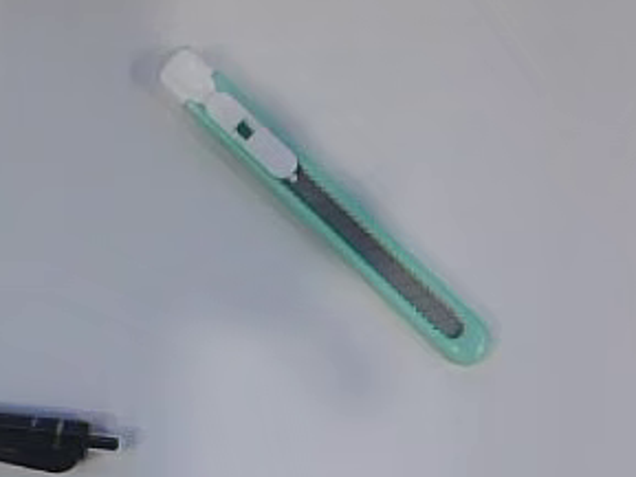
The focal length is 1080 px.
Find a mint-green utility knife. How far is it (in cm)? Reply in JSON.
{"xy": [212, 97], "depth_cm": 32.1}
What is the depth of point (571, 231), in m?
0.325
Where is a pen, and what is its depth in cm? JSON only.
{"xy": [40, 442], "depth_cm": 31.8}
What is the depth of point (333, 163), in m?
0.330
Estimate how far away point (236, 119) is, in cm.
32.0
